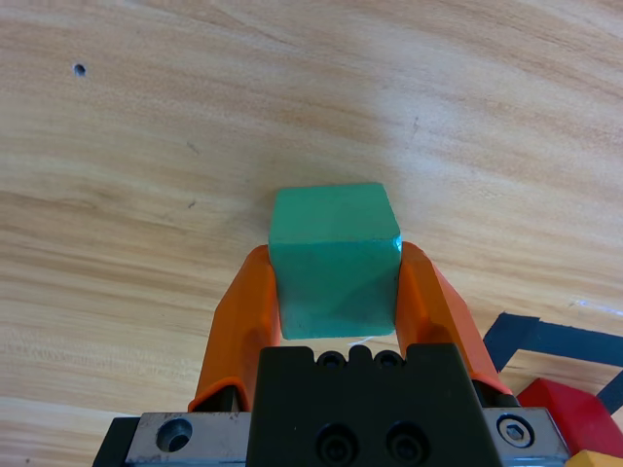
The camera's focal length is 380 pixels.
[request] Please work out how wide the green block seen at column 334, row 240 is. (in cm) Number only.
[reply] 4.2
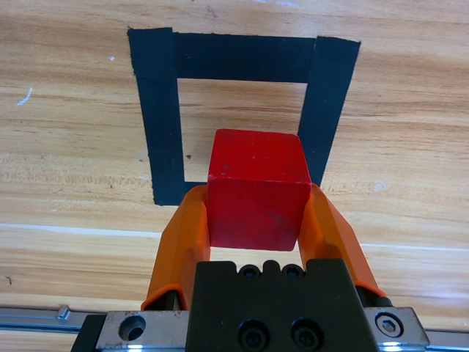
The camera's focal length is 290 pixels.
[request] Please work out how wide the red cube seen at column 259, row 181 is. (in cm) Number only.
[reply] 4.2
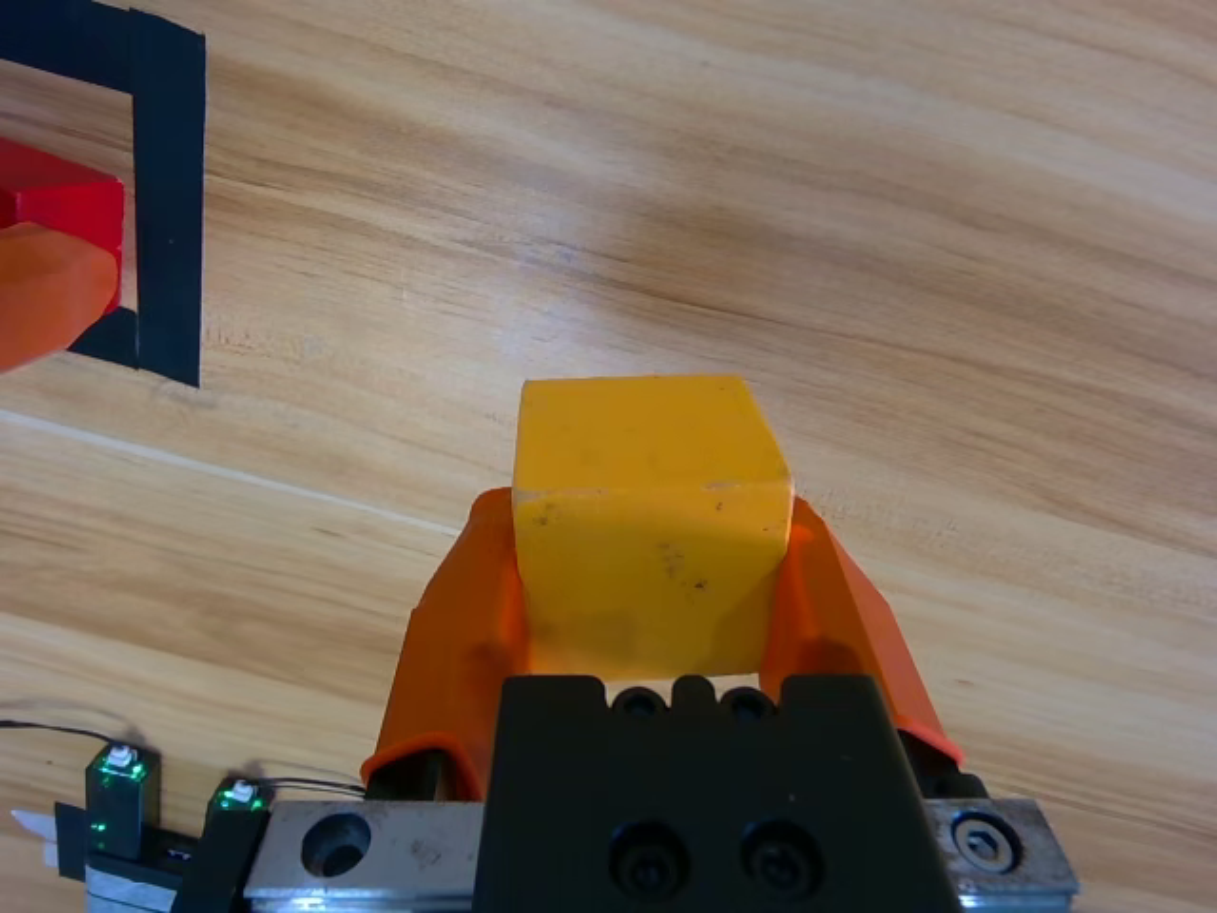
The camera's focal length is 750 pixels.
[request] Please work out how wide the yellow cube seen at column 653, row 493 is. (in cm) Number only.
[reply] 4.4
